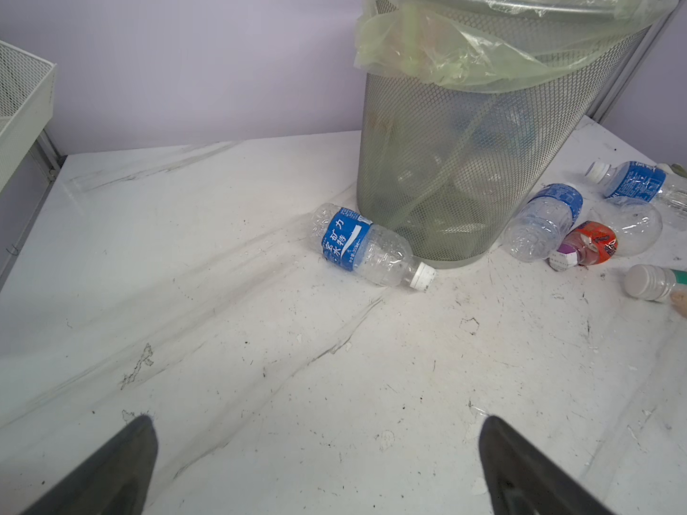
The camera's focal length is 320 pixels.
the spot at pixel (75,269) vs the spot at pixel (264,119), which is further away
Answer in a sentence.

Of the pair the spot at pixel (75,269) and the spot at pixel (264,119), the one farther out is the spot at pixel (264,119).

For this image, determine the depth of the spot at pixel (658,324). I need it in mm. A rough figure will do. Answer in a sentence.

Along the camera's viewing axis, the spot at pixel (658,324) is 427 mm out.

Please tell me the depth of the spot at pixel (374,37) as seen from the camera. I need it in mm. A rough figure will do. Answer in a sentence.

In camera coordinates, the spot at pixel (374,37) has a depth of 289 mm.

